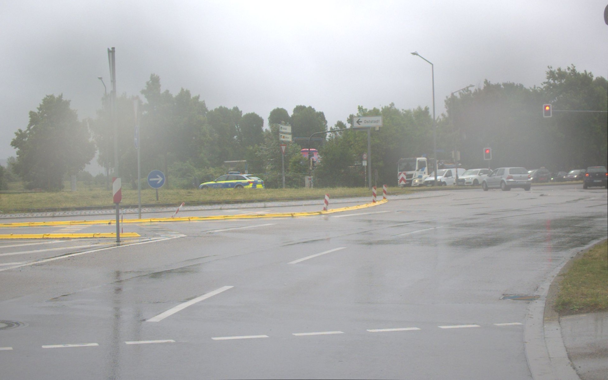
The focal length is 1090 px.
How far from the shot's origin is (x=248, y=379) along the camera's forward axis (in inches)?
305

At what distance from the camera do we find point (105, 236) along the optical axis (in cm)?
2201

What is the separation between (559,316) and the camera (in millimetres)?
10813

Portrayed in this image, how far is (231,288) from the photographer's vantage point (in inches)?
516

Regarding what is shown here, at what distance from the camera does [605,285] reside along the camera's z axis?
12.5m

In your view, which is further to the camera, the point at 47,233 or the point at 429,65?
the point at 429,65

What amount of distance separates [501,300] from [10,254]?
9181mm

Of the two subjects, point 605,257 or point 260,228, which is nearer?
point 605,257

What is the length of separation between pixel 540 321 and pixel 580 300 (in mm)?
872

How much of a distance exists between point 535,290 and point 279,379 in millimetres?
6164

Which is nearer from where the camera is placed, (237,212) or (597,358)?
(597,358)

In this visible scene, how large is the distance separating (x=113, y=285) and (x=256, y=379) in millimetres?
13543

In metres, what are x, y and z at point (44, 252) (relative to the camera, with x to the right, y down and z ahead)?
(-4.44, 1.14, 18.73)

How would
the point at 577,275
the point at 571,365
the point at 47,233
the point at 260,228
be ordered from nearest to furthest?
the point at 571,365 → the point at 577,275 → the point at 47,233 → the point at 260,228

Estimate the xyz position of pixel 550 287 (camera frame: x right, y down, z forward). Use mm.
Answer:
(3072, 1246, 13392)

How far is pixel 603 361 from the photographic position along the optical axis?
8.39 metres

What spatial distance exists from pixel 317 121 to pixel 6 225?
21.3 meters

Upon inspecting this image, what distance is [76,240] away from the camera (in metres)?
21.3

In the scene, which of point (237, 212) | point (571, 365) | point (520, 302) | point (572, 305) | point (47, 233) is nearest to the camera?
point (571, 365)

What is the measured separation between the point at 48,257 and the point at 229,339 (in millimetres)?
8881

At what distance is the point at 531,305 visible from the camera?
11.9 meters

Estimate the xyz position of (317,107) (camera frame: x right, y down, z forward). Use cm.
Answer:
(65, -327, 4558)

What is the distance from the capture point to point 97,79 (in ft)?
68.0
